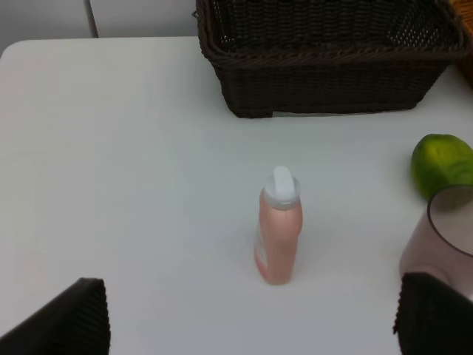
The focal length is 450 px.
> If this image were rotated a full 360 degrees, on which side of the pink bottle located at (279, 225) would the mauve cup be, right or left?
right
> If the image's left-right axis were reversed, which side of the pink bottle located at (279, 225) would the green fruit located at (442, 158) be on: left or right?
left
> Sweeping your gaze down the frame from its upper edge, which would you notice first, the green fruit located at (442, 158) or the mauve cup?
the green fruit
